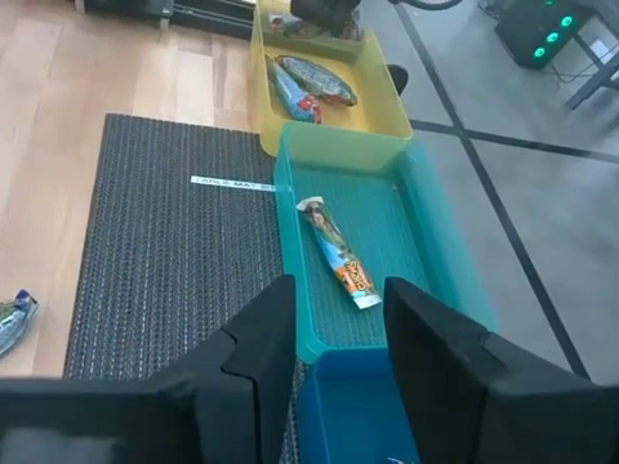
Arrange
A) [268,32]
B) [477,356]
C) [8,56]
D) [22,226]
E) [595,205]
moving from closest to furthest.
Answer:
[477,356]
[22,226]
[8,56]
[268,32]
[595,205]

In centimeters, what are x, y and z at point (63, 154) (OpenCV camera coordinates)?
(-25.2, -8.0, 41.7)

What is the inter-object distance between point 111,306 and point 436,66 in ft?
8.792

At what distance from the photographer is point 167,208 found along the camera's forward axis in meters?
0.422

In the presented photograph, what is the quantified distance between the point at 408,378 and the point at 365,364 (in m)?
0.284

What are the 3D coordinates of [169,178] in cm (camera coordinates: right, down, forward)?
(-15.1, -5.8, 44.4)

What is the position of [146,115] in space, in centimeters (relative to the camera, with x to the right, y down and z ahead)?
(-19.2, -13.7, 48.3)

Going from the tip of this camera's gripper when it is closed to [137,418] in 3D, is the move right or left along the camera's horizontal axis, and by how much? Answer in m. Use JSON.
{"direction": "left", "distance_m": 0.022}

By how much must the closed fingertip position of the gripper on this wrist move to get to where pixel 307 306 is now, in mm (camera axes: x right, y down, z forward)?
(-10, 42, 232)

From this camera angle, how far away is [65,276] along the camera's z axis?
35.1 cm

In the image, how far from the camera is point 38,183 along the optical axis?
39.0 cm

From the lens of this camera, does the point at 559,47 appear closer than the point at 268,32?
No

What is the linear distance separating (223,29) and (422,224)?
0.414 metres

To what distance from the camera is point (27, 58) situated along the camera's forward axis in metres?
0.472

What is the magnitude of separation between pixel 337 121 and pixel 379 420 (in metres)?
0.393

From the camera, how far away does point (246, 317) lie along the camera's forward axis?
0.256 feet

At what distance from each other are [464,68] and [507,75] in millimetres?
399

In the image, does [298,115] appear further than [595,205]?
No

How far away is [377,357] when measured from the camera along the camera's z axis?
0.349 metres

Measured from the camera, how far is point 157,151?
0.460 meters

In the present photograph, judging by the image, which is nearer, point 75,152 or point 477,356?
point 477,356

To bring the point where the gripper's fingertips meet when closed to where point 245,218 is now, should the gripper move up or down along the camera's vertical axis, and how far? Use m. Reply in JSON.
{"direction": "up", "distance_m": 0.033}

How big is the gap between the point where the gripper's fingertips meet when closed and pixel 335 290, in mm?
325

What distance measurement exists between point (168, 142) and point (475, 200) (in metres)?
1.742

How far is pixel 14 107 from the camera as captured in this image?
429mm

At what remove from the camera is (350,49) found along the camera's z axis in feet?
2.188

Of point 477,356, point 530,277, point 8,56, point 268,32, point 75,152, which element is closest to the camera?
point 477,356
